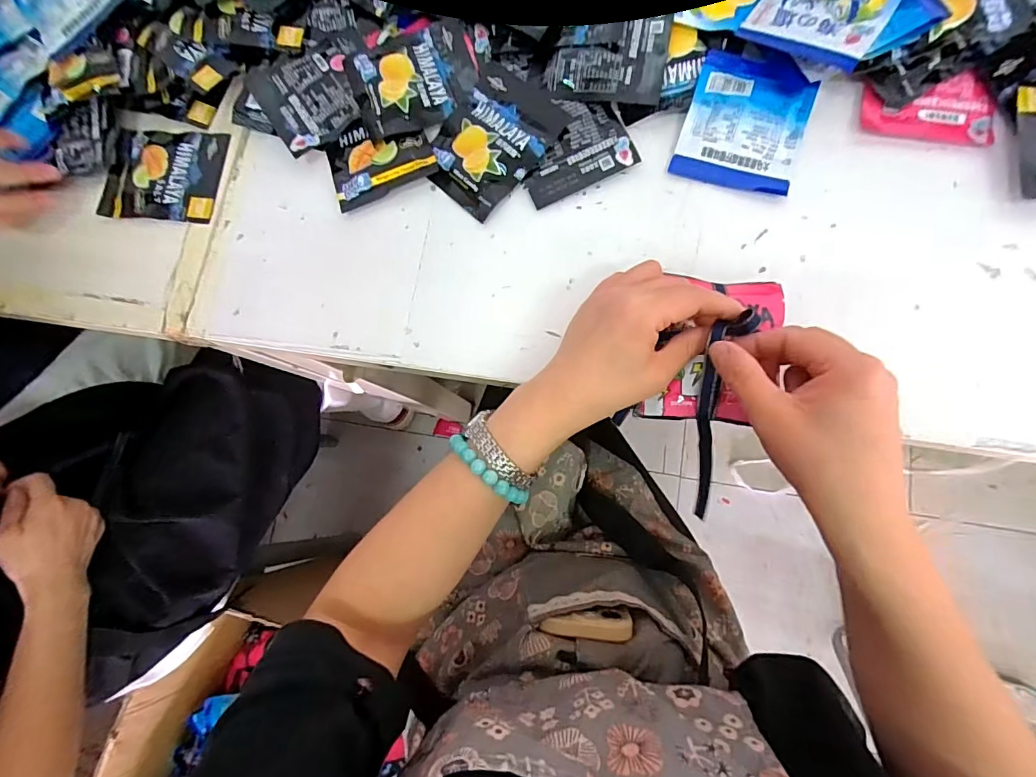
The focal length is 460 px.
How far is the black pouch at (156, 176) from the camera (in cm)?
41.5
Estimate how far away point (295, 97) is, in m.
0.393
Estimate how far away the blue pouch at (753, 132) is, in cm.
35.8
